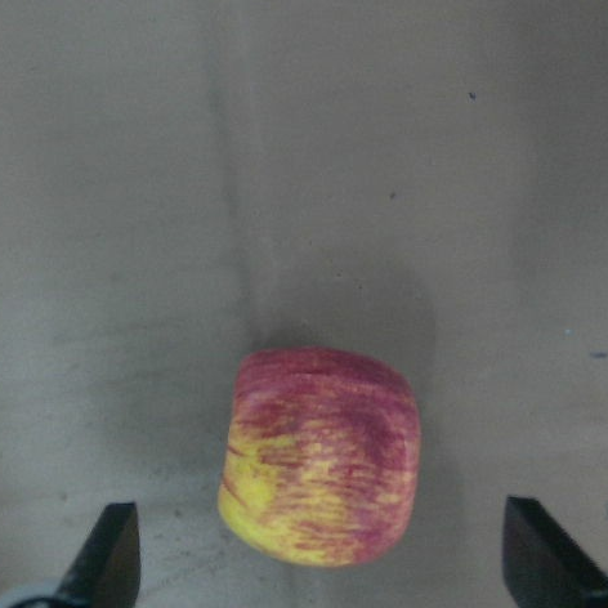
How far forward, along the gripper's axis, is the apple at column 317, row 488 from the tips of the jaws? 20 mm
